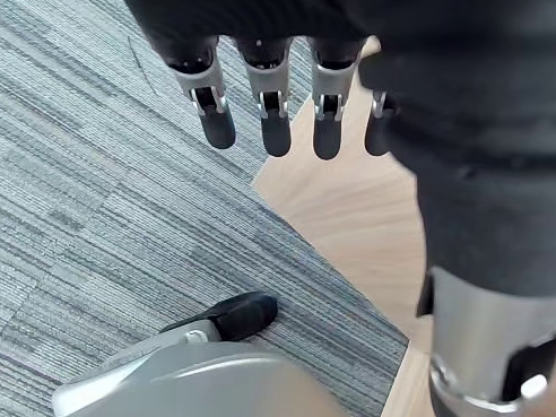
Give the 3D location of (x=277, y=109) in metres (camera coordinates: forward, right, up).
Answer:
(0.169, 0.000, 0.049)

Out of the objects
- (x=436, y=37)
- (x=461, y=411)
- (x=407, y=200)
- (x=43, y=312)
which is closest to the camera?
(x=436, y=37)

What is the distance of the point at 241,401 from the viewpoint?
0.503 feet

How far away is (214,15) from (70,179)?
1.854 ft

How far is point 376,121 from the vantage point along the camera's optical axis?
147mm

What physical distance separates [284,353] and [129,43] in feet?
1.931

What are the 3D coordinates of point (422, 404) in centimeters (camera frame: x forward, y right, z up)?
(55.9, 24.7, -33.5)

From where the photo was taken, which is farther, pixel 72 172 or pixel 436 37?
pixel 72 172

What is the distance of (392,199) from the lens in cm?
29.9

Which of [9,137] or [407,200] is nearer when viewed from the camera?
[407,200]

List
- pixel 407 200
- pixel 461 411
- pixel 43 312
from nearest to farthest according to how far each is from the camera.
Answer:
1. pixel 461 411
2. pixel 407 200
3. pixel 43 312

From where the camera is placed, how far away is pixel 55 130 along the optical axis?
0.561m

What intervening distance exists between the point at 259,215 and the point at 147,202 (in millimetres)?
181

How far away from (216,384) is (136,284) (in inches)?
16.83

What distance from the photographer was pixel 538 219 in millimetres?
42

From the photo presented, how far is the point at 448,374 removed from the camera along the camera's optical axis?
0.199 feet

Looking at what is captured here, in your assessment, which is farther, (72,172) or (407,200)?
(72,172)

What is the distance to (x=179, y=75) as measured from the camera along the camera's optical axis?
0.130 metres

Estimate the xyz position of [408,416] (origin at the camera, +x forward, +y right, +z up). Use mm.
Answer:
(554, 221, -352)

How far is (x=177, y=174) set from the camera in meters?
0.595

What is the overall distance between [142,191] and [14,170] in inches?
6.65

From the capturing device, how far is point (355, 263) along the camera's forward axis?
1.629ft

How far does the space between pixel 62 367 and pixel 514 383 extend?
587 millimetres
